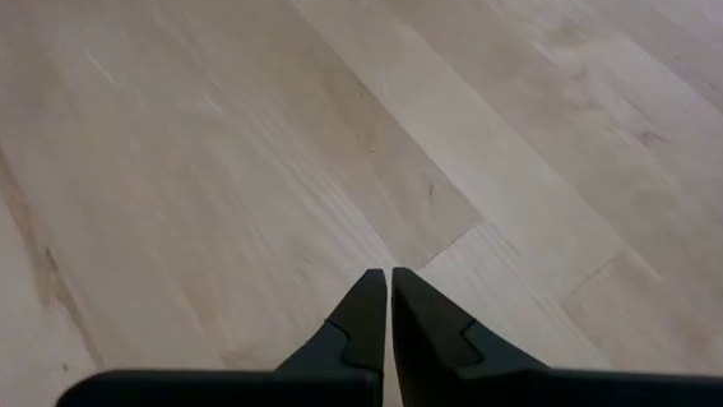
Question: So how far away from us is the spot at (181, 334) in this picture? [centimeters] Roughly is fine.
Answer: 19

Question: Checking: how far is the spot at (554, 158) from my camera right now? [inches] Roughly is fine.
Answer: 9

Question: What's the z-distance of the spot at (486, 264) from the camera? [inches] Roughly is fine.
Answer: 8

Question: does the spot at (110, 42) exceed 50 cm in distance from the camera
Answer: no

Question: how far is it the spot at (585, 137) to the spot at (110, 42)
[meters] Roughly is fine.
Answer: 0.28

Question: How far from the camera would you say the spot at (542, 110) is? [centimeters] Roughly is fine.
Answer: 23

